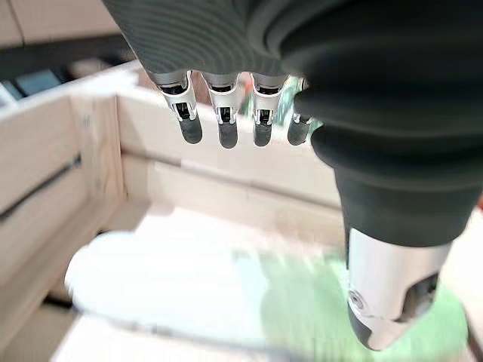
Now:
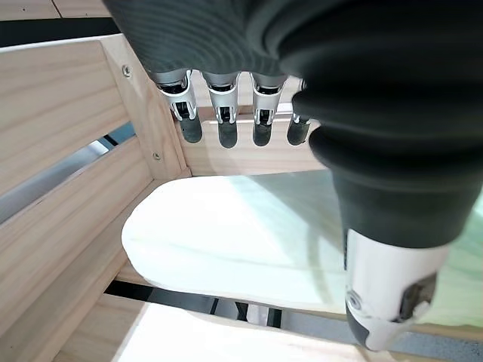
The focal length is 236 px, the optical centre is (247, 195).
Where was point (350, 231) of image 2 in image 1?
on the gripper
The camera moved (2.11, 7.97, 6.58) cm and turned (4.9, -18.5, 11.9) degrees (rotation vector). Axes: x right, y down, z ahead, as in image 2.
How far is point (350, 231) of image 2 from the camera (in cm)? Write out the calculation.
Match in image 1: it moves with the camera, so can't triangulate
Estimated depth: about 7.2 cm
